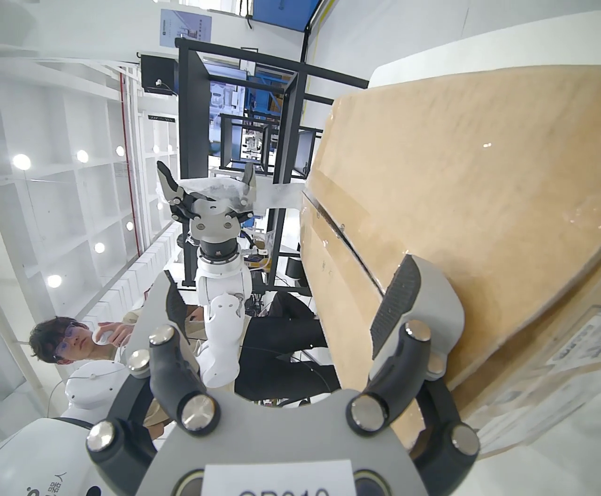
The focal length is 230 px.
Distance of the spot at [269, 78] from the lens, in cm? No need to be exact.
302
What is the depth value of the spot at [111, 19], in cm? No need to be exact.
236
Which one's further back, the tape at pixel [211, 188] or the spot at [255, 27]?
spot at [255, 27]
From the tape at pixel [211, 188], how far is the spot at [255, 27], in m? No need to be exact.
3.99
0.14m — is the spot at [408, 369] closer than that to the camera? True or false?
True.
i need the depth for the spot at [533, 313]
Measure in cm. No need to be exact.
7
